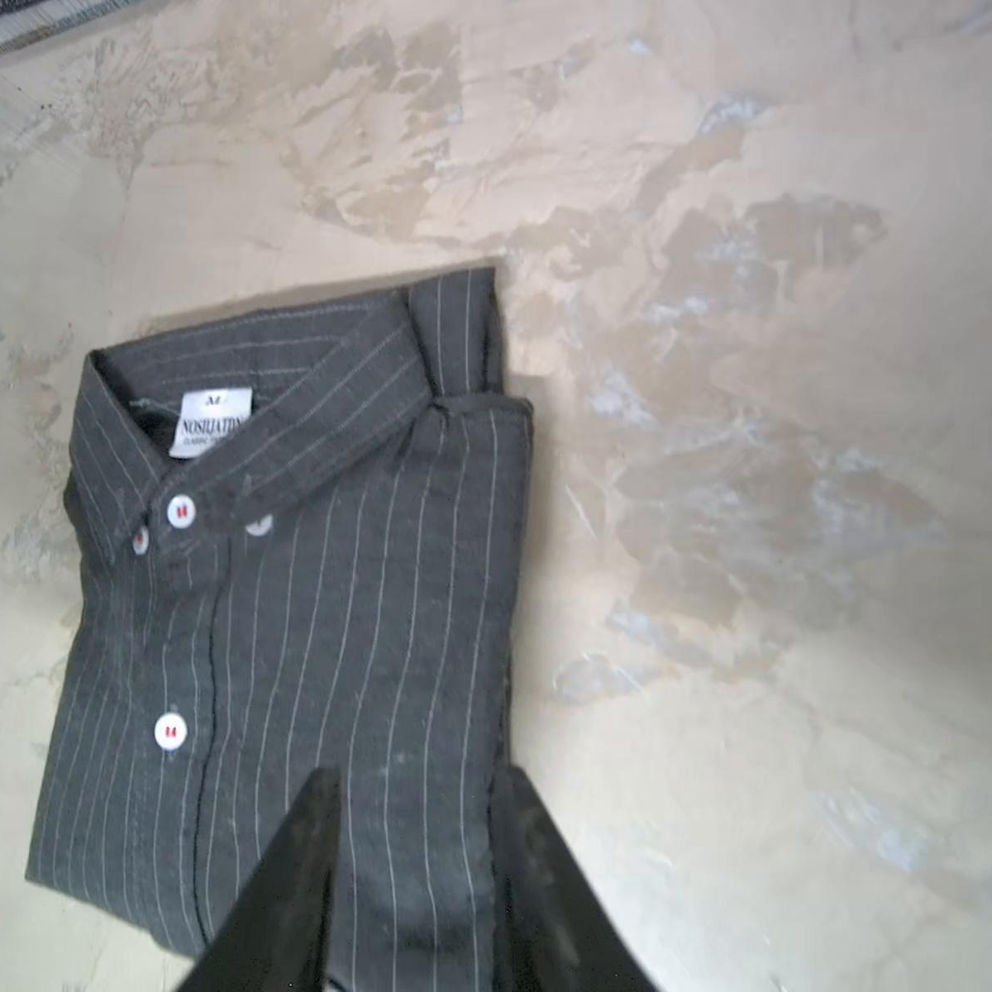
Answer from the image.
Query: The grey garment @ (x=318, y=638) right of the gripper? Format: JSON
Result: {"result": false}
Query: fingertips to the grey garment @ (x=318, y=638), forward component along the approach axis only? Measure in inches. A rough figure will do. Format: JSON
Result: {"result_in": 3}
